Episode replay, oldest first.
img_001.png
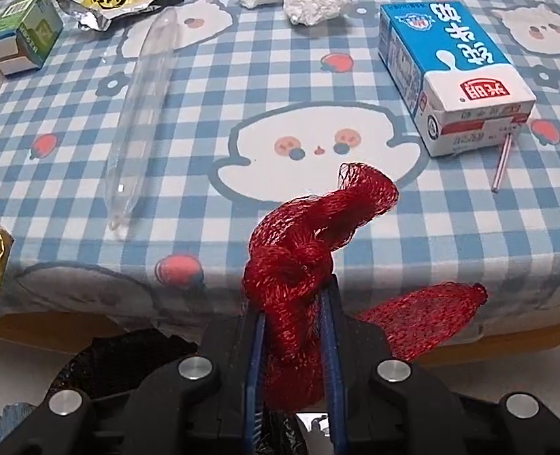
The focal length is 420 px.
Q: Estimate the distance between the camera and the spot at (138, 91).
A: roughly 0.29 m
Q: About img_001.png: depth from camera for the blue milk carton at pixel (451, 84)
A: roughly 0.21 m
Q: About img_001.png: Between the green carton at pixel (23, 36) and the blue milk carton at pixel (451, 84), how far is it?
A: roughly 0.35 m
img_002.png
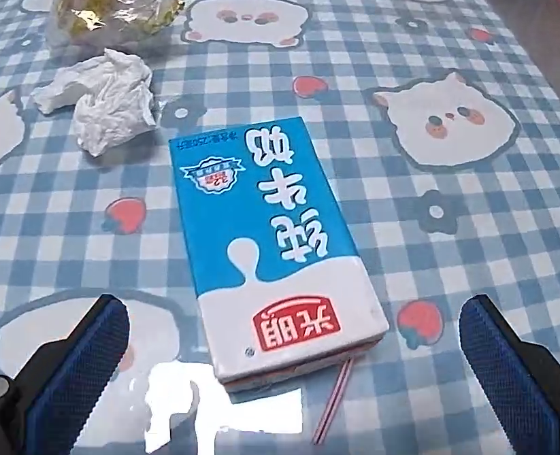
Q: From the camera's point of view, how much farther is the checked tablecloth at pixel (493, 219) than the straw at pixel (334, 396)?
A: roughly 0.05 m
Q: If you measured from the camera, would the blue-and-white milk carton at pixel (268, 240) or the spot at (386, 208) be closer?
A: the blue-and-white milk carton at pixel (268, 240)
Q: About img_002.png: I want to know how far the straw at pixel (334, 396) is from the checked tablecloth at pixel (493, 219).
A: roughly 0.13 m
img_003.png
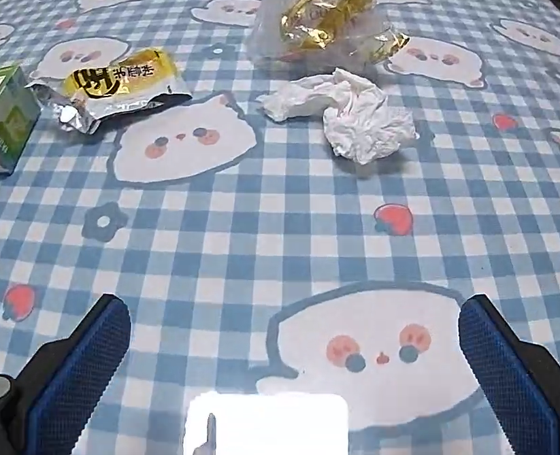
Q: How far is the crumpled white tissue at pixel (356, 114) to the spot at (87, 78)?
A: roughly 0.22 m
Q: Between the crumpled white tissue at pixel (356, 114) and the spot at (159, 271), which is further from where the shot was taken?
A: the crumpled white tissue at pixel (356, 114)
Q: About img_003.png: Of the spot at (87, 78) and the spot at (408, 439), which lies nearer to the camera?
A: the spot at (408, 439)
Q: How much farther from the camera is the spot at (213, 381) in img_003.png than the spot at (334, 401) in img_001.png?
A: 0.12 m
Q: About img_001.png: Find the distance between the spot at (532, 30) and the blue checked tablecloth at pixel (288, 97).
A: roughly 0.24 m
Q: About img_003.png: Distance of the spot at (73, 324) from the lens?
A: roughly 0.20 m
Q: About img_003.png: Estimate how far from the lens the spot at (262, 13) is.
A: roughly 0.32 m
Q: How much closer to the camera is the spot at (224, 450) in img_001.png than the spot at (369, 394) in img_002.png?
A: 0.11 m
